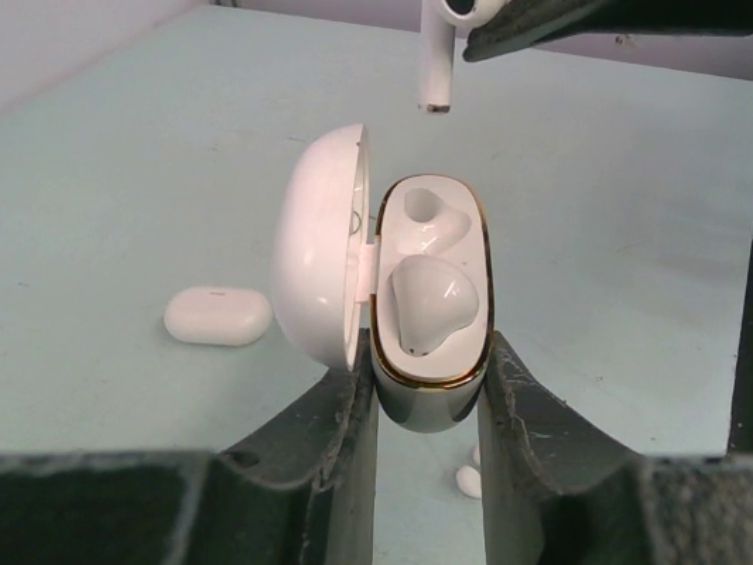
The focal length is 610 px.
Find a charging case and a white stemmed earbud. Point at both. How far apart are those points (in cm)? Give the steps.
Charging case: at (335, 274), depth ~ 9.9 cm
White stemmed earbud: at (435, 295), depth ~ 10.7 cm
Difference across the image ~ 1.7 cm
Depth difference = 10.7 - 9.9 = 0.8 cm
Straight-line distance = sqrt(difference across the image**2 + depth difference**2) = sqrt(1.7**2 + 0.8**2) = 1.9 cm
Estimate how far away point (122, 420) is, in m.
0.344
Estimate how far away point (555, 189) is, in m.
0.480
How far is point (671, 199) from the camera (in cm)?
46.6
